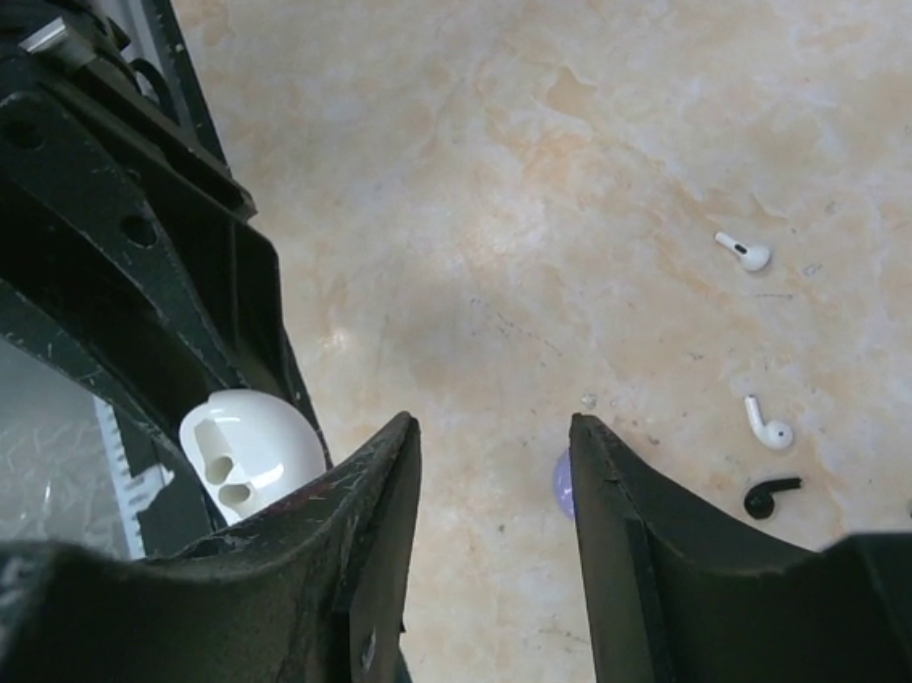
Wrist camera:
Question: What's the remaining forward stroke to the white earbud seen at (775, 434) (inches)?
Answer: 3.7in

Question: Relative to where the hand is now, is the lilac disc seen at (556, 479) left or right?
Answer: right

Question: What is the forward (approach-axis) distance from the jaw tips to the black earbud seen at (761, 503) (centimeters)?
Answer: 6.5cm

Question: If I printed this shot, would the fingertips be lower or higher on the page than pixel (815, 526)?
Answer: higher

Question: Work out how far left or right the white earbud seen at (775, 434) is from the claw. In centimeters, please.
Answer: right by 14.1cm

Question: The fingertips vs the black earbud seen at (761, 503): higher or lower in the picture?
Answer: higher

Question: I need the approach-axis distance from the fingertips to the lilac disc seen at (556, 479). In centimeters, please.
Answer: 8.5cm

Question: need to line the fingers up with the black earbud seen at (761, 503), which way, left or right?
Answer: right

